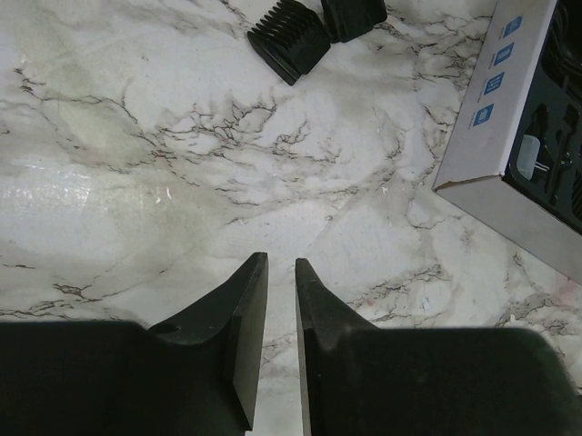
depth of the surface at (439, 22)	301 millimeters
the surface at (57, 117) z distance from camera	198 millimeters
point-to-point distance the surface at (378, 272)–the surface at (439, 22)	220 millimeters
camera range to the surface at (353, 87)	266 millimeters
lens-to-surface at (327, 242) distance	249 millimeters
